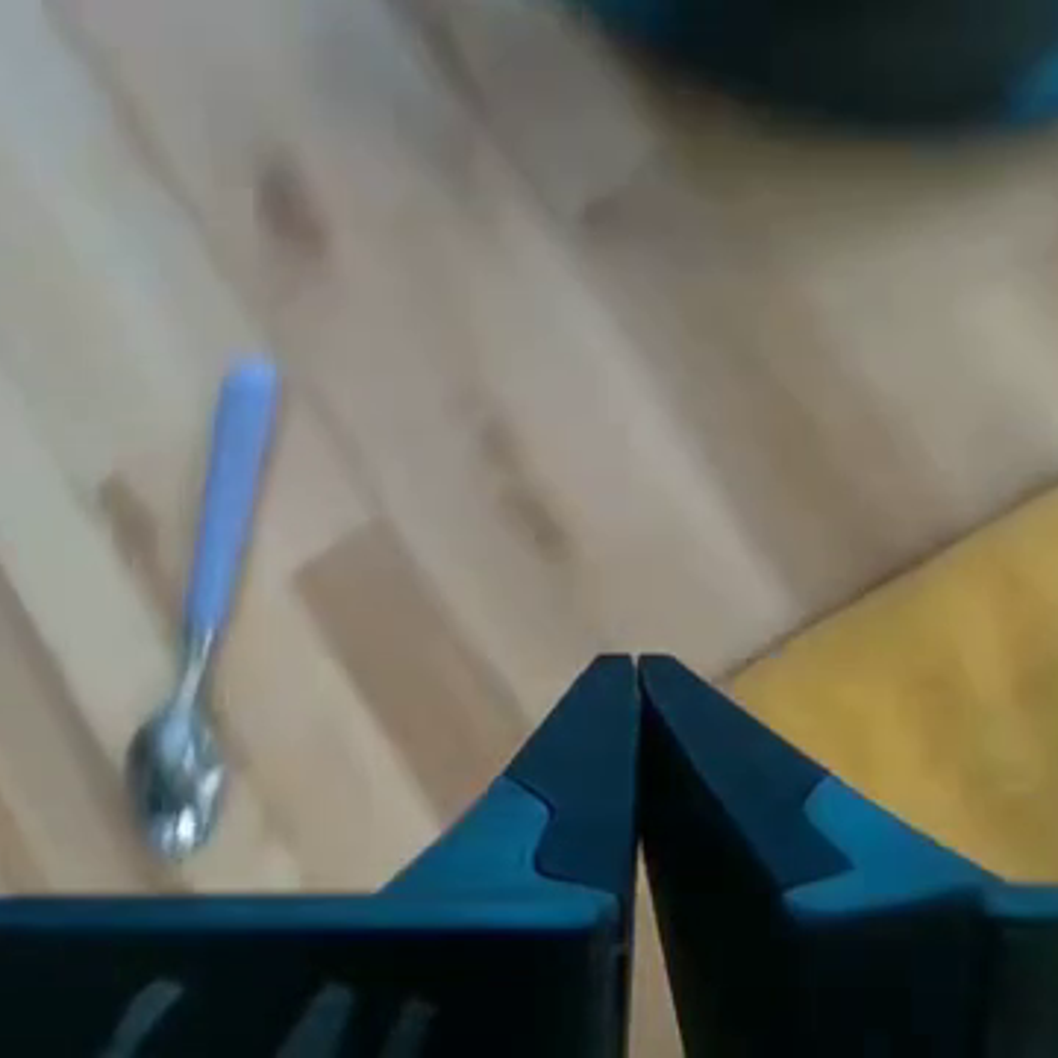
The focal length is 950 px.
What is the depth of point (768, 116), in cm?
29.0
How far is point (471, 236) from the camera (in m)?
0.307
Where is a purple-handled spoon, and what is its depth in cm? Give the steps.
Pixel: (177, 768)
Edges: (164, 855), (232, 369)
Span in pixels = sqrt((232 - 164)^2 + (855 - 369)^2) = 491 px
Physical span ≈ 16.8 cm
Depth = focal length * physical span / span in pixels = 950 * 16.8 / 491 = 32.5 cm
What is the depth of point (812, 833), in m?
0.066
